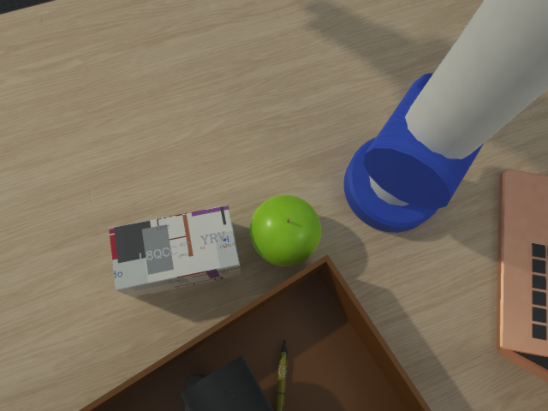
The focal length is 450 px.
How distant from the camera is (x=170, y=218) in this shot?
46.9 centimetres

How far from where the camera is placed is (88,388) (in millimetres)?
484

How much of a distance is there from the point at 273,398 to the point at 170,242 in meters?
0.202

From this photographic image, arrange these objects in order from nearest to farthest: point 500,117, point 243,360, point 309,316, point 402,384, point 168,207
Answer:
point 500,117, point 243,360, point 402,384, point 309,316, point 168,207

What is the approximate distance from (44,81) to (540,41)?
0.570 metres

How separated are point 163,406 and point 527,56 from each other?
1.495 ft

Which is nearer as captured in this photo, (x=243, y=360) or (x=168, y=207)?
(x=243, y=360)

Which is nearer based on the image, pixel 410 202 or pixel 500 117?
pixel 500 117

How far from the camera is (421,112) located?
0.370m

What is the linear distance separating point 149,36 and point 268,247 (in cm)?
35.3

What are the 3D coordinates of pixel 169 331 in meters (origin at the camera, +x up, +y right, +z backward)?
(-0.142, -0.118, -0.505)

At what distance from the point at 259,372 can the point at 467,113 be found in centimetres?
33.9

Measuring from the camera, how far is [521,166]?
0.585m

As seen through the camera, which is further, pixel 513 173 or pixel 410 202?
pixel 513 173

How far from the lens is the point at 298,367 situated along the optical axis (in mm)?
497

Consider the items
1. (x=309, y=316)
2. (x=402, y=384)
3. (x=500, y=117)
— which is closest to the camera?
(x=500, y=117)

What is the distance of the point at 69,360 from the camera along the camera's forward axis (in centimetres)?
49.1

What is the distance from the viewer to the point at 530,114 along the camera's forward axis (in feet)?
1.997

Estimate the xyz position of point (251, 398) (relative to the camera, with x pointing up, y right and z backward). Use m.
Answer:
(-0.167, -0.020, -0.390)

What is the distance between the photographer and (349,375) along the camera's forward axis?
0.497m

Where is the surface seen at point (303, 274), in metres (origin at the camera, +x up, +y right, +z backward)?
(-0.070, 0.030, -0.455)

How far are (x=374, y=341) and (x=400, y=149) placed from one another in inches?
7.72

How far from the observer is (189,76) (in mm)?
603
